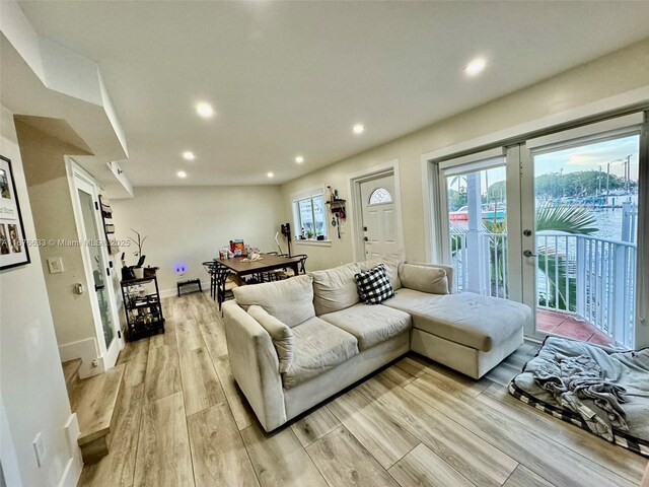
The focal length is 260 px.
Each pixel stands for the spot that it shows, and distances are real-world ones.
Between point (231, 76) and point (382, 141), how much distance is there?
7.80 feet

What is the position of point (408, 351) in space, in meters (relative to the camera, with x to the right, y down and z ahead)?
(0.82, 1.06, 2.56)

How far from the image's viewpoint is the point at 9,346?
114cm

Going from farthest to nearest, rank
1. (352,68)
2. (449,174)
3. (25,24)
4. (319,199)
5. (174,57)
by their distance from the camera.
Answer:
1. (319,199)
2. (449,174)
3. (352,68)
4. (174,57)
5. (25,24)

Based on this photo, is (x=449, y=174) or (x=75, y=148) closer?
(x=75, y=148)

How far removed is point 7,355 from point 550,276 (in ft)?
12.9

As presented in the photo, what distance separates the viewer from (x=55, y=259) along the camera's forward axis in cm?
225

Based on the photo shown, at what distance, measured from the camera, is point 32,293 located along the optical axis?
1.35 meters

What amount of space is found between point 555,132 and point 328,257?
3.91m

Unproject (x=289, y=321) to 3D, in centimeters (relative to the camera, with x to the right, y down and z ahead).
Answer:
(-31, 69, 232)

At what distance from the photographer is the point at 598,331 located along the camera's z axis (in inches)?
97.0

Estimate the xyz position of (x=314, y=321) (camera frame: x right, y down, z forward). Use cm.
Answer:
(-9, 72, 240)

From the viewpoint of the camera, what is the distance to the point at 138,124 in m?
2.48

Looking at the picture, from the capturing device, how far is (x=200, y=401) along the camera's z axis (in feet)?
6.88

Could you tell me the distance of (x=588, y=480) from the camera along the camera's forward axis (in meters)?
1.29

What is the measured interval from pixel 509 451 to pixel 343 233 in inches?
147

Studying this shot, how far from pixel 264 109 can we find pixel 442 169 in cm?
224

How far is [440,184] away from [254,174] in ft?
11.5

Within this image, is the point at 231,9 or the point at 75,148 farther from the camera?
the point at 75,148

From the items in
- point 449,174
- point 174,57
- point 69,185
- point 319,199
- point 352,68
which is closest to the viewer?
point 174,57

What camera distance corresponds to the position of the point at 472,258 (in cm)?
339

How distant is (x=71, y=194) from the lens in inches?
90.0

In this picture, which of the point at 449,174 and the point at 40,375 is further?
the point at 449,174
